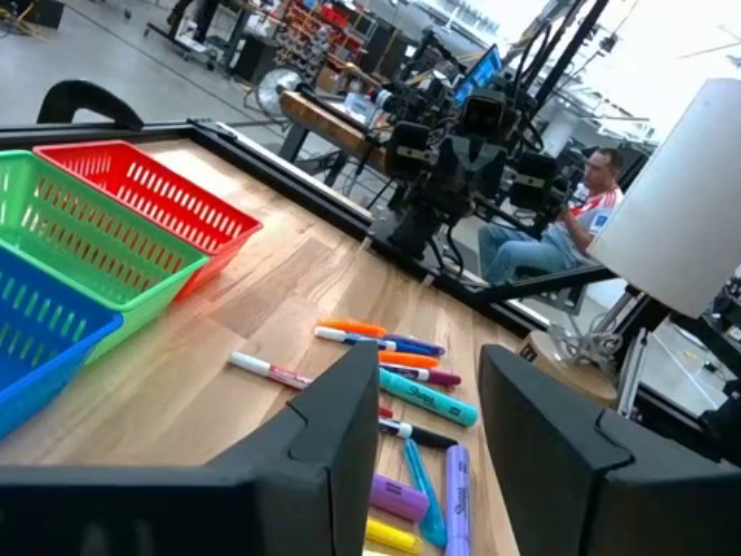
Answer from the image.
1. To slide the green basket located at 54,218 to the horizontal centre of the photo, which way should it move, left or right?
A: right
B: left
A
2. For the shortest reach from an image edge to the red basket located at 108,162, should the arm enter from the right or left edge?
A: left
B: right
A
3. Turning the photo upside down by flipping it top to bottom, on which side would the green basket located at 54,218 appear, right or left?
A: left
B: right
A
4. If only the left half of the picture were kept, would the part of the red basket located at 108,162 be cropped out?
A: yes
B: no
B
